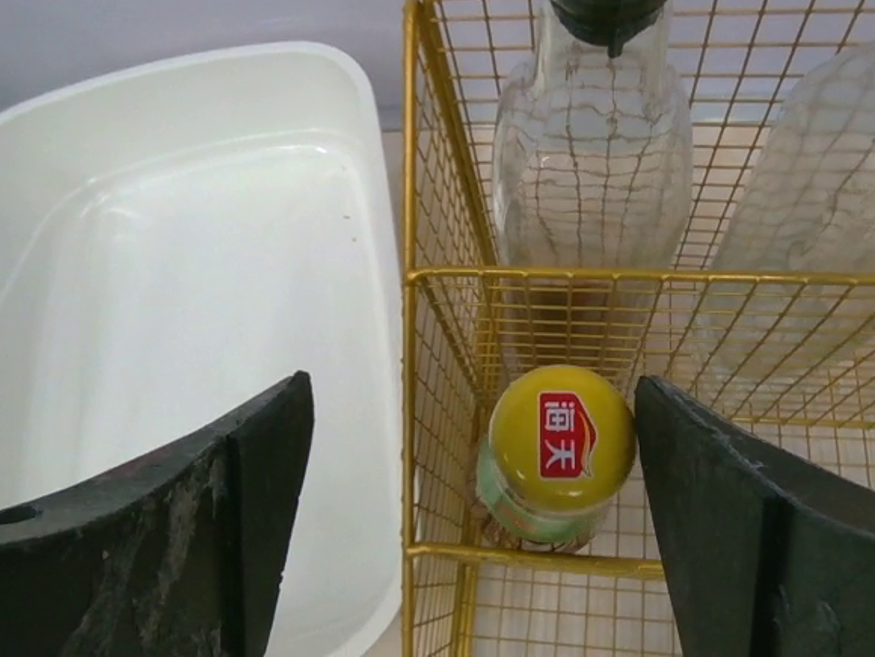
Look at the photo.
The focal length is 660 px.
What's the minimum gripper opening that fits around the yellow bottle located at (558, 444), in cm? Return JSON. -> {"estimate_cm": 3.1}
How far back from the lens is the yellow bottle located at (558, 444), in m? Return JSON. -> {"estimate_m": 0.136}
